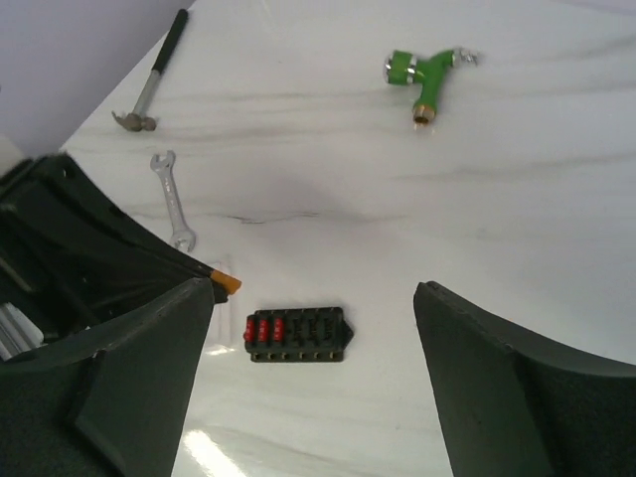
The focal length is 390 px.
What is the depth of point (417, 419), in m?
0.337
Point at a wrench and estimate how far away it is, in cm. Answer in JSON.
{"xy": [176, 209], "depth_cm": 50.1}
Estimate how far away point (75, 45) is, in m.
0.613
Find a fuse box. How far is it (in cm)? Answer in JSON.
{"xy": [295, 334], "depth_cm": 37.0}
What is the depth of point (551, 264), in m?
0.356
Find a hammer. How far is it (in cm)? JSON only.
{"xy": [154, 79], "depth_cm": 61.2}
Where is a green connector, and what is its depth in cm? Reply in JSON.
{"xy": [427, 79], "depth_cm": 45.0}
